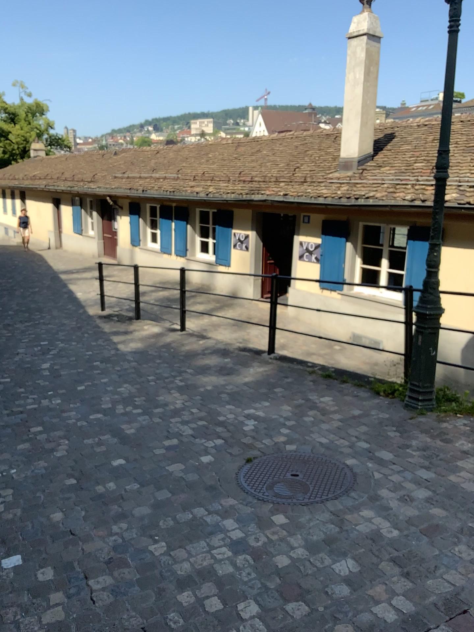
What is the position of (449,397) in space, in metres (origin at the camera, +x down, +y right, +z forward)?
(0.72, 1.84, 4.61)

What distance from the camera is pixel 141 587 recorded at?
232 cm

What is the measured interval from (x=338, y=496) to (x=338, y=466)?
392 millimetres

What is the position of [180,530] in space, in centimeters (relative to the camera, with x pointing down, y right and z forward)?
(111, -30, 273)

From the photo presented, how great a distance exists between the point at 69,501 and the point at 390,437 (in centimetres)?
222

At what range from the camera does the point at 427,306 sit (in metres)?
4.29

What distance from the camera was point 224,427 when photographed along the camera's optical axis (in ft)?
13.8

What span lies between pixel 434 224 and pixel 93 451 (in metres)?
3.08

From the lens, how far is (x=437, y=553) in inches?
96.7

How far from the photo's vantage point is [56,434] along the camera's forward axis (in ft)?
13.6

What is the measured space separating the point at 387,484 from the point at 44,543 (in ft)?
6.30

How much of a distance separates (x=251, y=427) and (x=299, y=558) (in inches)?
68.8

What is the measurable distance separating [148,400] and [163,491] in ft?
6.03

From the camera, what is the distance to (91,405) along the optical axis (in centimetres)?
480

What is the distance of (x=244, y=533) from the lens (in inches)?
105

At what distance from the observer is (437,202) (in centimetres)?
406

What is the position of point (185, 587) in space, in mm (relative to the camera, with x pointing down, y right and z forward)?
(1189, -230, 2305)

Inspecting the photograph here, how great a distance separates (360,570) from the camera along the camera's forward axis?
2355 millimetres
